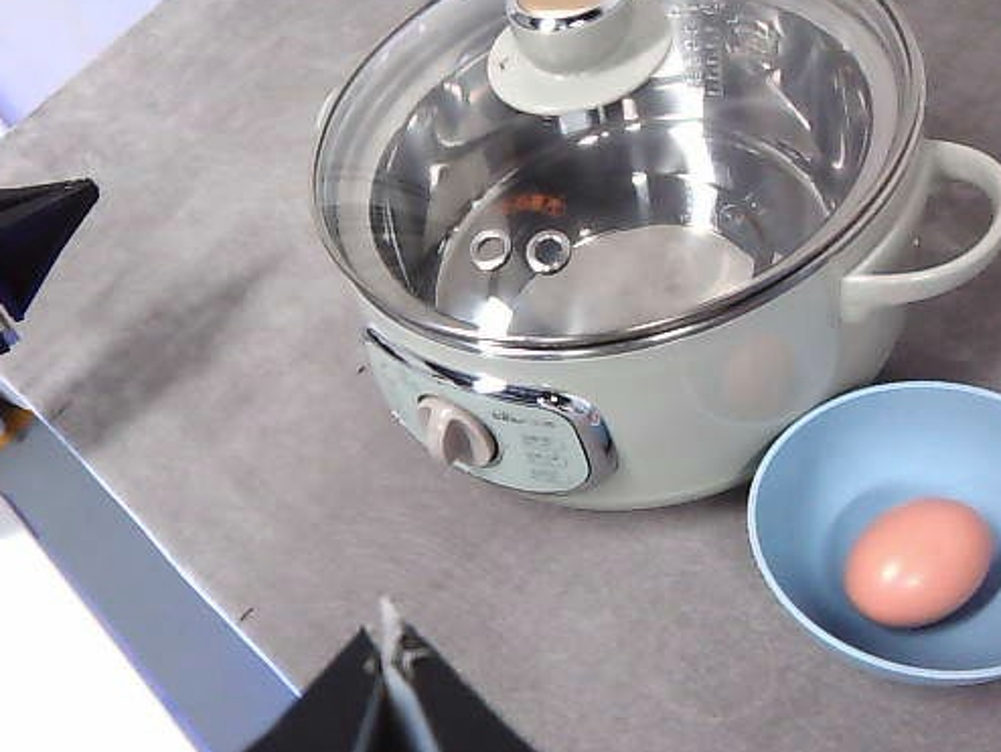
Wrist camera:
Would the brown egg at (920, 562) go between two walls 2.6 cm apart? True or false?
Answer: false
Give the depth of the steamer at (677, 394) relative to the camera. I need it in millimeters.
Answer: about 336 mm
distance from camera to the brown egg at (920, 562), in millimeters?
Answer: about 340 mm
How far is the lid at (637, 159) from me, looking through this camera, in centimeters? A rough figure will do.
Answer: about 45 cm
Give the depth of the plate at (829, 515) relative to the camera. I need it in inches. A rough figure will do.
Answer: about 15 in
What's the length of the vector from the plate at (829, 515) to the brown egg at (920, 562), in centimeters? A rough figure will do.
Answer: about 5 cm
